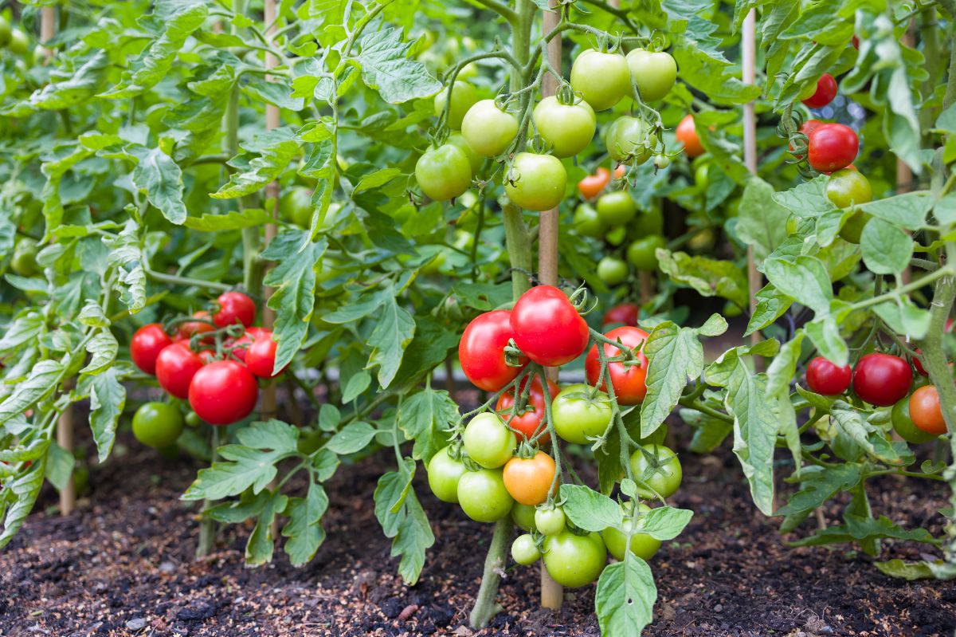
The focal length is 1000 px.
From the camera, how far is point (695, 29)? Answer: 892 mm
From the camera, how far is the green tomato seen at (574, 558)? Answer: 792 mm
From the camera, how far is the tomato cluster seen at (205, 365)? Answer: 1027 mm
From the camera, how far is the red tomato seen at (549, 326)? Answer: 778 mm
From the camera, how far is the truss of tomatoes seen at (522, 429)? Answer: 826 mm
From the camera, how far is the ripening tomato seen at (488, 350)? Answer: 821 mm
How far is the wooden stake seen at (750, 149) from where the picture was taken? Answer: 1111 mm
